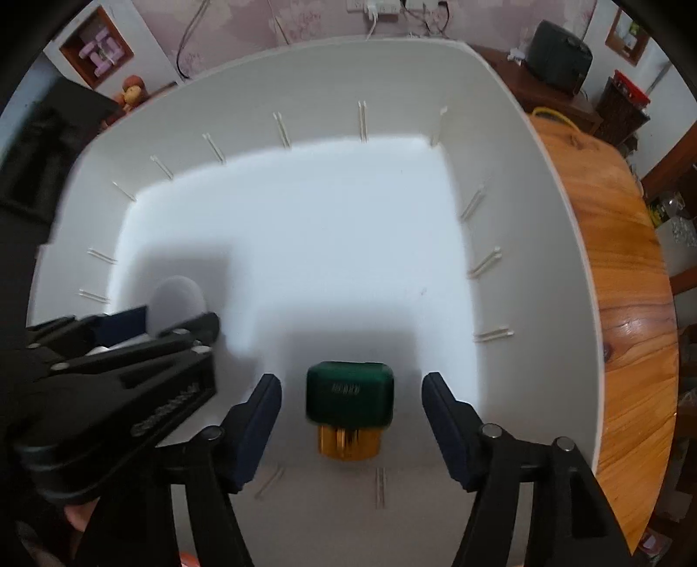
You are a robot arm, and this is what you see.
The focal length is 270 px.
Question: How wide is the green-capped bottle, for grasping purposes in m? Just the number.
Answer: 0.036

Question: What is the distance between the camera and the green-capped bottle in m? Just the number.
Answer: 0.101

